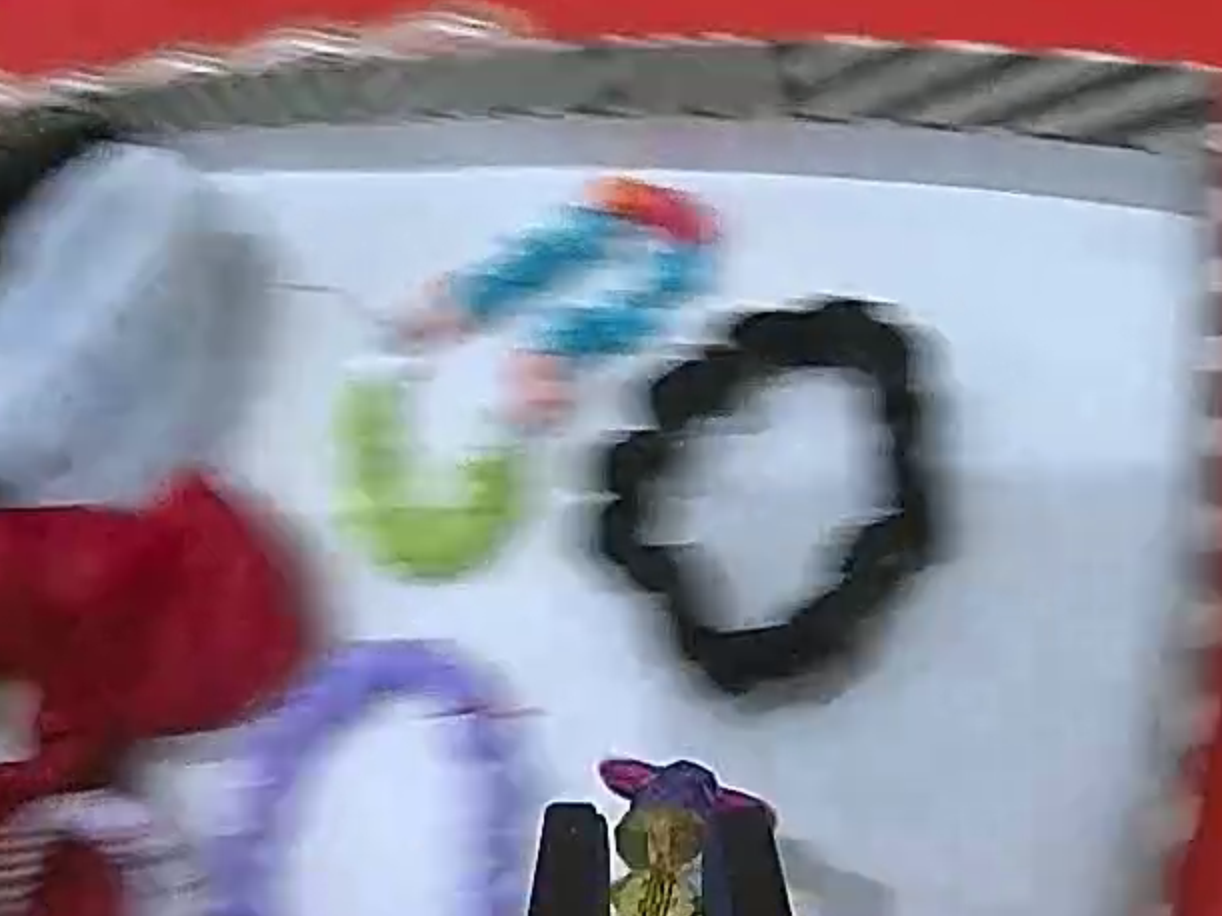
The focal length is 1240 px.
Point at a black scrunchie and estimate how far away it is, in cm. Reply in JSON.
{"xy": [843, 335], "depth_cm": 20.0}
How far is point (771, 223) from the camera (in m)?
0.23
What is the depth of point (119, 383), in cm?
23.1
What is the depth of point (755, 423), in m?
0.21
